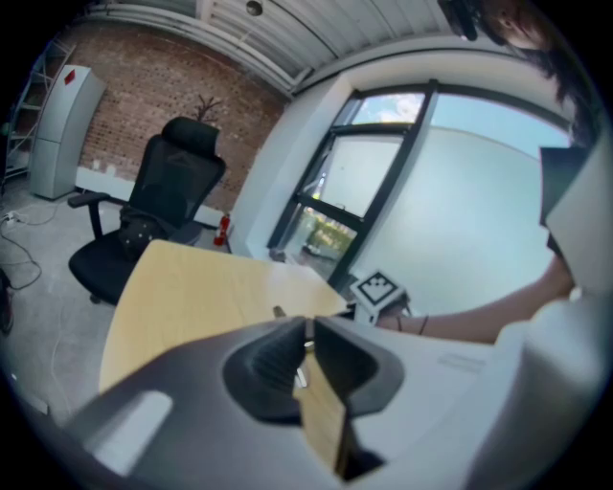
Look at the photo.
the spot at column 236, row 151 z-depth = 188 cm
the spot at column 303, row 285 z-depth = 51 cm
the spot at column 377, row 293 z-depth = 21 cm
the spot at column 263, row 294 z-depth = 36 cm
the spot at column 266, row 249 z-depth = 162 cm
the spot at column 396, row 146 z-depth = 94 cm
